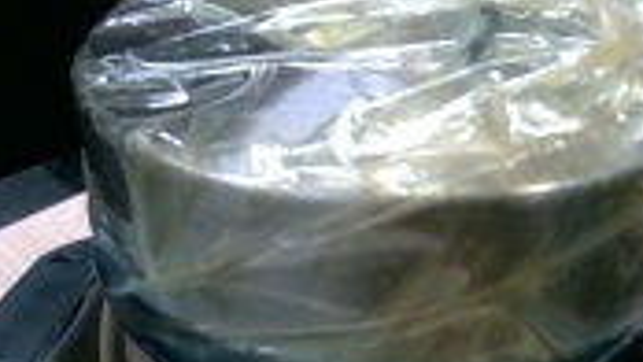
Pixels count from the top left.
Input: Work out how far the spot at pixel (371, 260) is from the camera's viewpoint.
Output: about 1.5 inches
Input: how far is it the spot at pixel (16, 145) to the spot at pixel (371, 260)
Output: about 50.8 inches
Input: Work out whether the spot at pixel (367, 79) or the spot at pixel (16, 145) is the more distant one.
Output: the spot at pixel (16, 145)
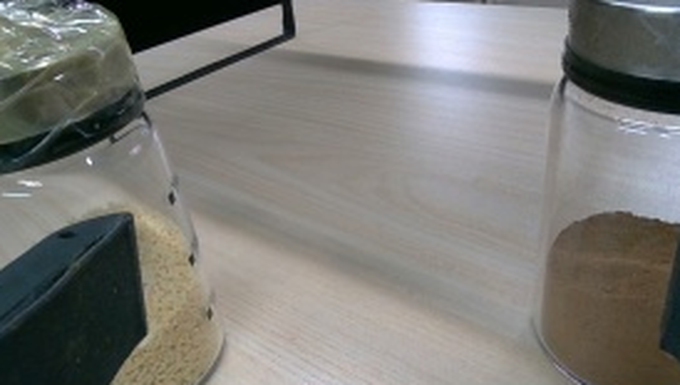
Input: Work out how far the spot at pixel (58, 40) is from the camera's viewpoint.
Output: about 4.7 inches
Input: how far is it the spot at pixel (58, 40) to the spot at pixel (276, 262)
Output: about 5.0 inches
Input: Work out whether the spot at pixel (661, 271) or the spot at pixel (249, 361) is the more distant one.
Output: the spot at pixel (249, 361)
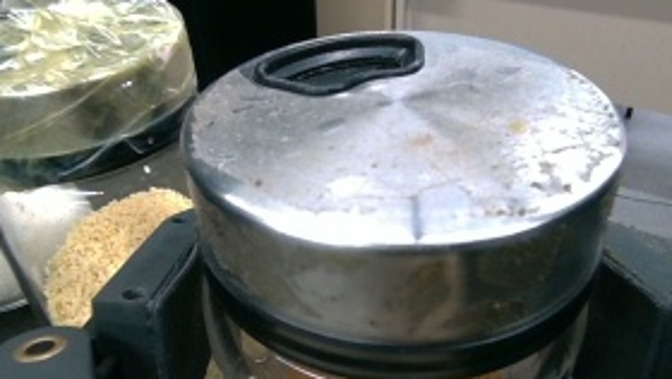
Input: Work out how far the foil-topped jar at pixel (61, 142) is from the camera's viewpoint.
Output: about 4.0 inches
Input: how far is it the foil-topped jar at pixel (61, 142) to the spot at pixel (649, 377)
Output: about 4.2 inches
Input: Work out whether the spot at pixel (13, 212) or the spot at pixel (649, 377) is the more distant one.
Output: the spot at pixel (13, 212)
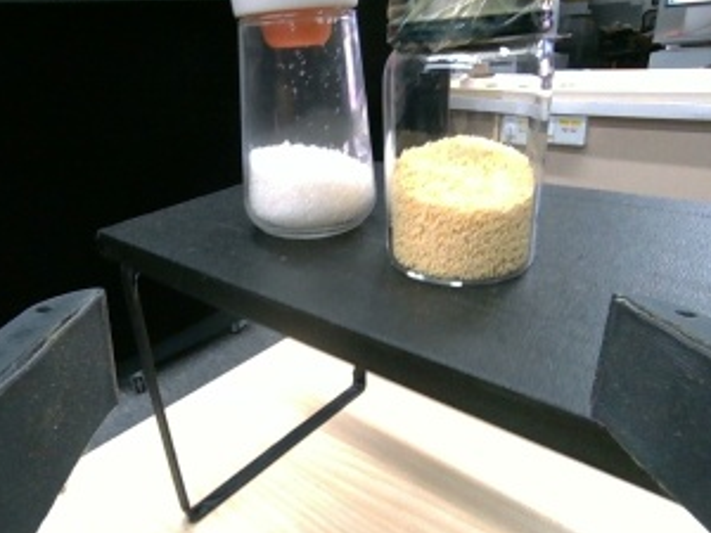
Input: Work out how far the yellow jar at pixel (463, 167) is from the camera's viewpoint.
Output: about 7.3 inches
Input: how far is it the white jar at pixel (304, 119) to the spot at pixel (574, 174)
Output: about 60.8 inches
Input: Work out whether the white jar at pixel (304, 119) or the spot at pixel (503, 195) is the more distant one.
Output: the white jar at pixel (304, 119)
